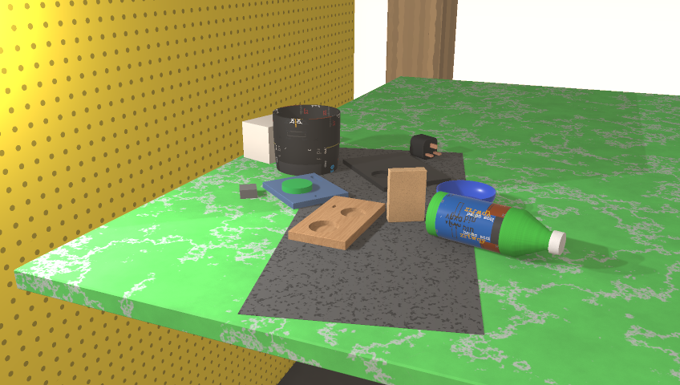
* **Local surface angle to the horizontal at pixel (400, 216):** 90 degrees
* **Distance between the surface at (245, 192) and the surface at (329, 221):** 0.191 meters
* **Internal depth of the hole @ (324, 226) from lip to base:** 0.008 meters
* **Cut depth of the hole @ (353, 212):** 0.006 meters
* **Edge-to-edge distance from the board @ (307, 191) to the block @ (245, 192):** 0.018 meters
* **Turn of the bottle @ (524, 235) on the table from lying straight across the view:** 36 degrees
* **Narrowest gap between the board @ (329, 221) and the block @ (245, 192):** 0.128 meters
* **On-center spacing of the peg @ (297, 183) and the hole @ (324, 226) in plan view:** 0.175 meters
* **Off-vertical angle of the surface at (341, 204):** 89 degrees
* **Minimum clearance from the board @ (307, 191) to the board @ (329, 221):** 0.007 meters
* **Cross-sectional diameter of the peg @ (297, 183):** 0.052 meters
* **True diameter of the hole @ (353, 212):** 0.039 meters
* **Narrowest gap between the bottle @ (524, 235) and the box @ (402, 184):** 0.035 meters
